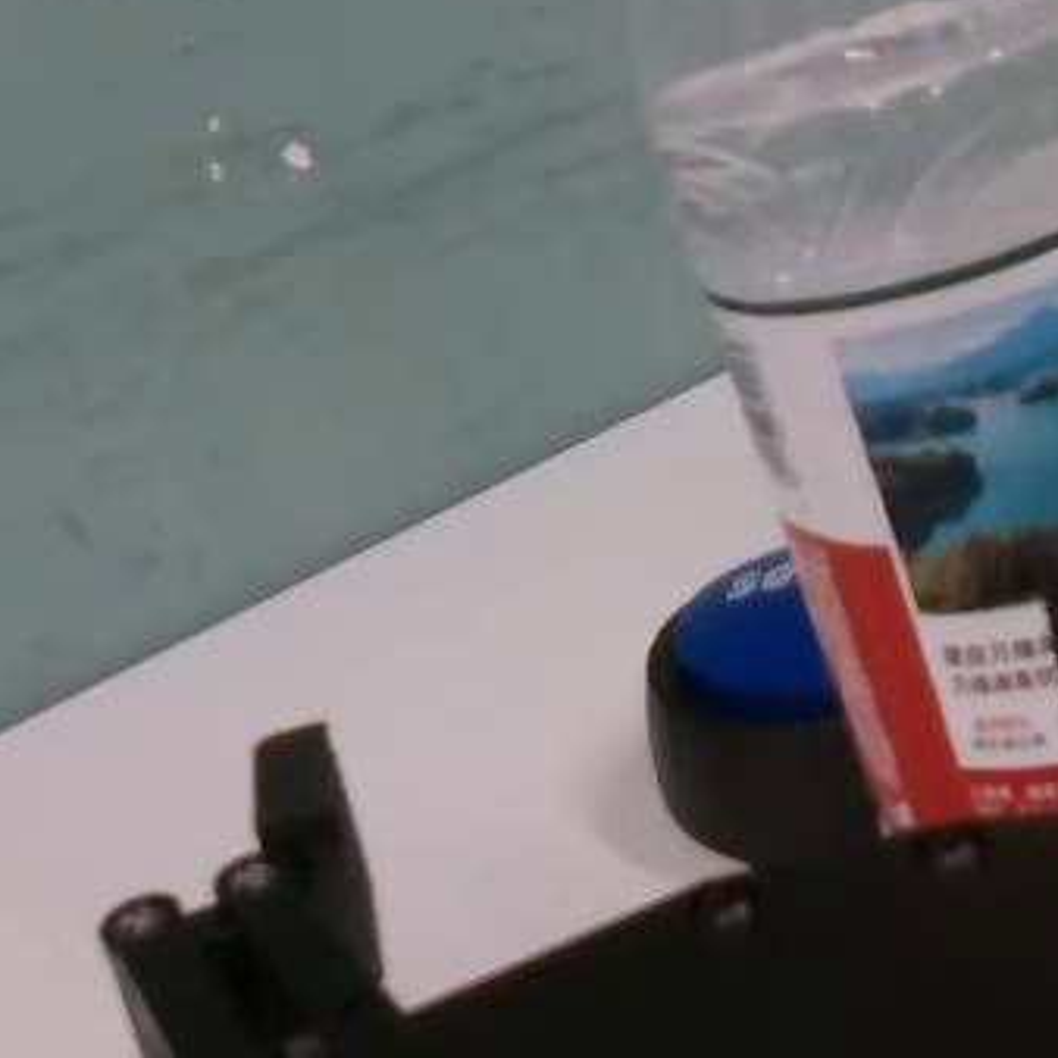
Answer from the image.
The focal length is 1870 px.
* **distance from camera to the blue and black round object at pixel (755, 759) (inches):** 13.6
